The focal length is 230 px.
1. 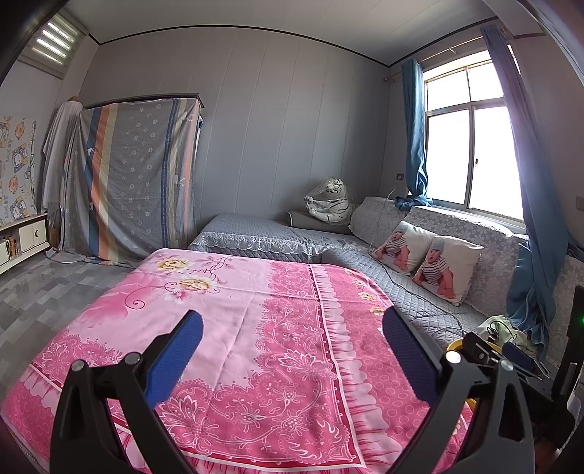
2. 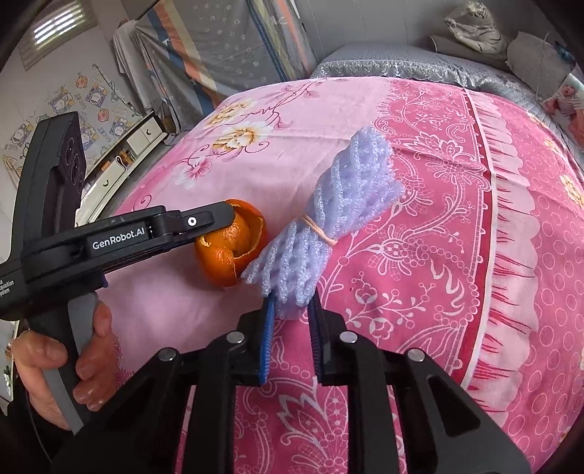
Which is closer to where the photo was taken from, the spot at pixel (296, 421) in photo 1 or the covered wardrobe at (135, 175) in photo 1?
spot at pixel (296, 421) in photo 1
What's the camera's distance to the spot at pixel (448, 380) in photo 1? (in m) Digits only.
0.05
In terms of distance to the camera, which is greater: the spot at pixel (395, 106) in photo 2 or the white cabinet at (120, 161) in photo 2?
white cabinet at (120, 161) in photo 2
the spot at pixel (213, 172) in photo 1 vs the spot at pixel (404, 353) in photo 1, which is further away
spot at pixel (213, 172) in photo 1
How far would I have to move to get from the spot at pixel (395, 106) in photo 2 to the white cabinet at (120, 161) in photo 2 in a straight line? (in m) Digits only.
2.75
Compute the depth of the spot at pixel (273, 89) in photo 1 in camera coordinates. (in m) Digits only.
2.14
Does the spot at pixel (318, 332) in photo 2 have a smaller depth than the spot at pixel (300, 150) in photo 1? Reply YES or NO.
YES
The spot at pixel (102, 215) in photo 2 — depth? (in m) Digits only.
1.77
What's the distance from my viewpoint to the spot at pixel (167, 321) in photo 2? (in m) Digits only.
0.15
